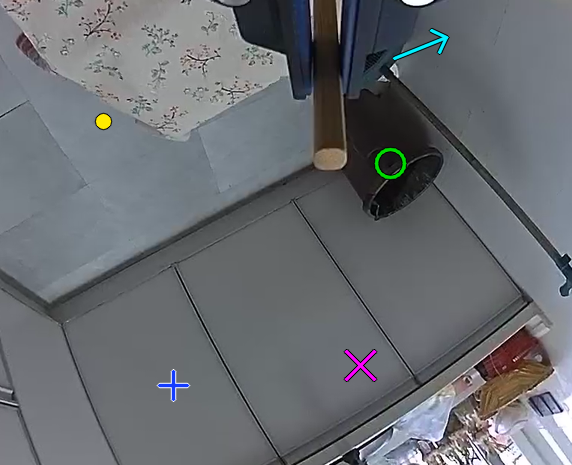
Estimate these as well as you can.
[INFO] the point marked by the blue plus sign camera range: 1.18 m
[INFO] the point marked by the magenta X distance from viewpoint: 1.17 m
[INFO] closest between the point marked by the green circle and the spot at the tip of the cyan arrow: the spot at the tip of the cyan arrow
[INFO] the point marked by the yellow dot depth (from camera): 0.92 m
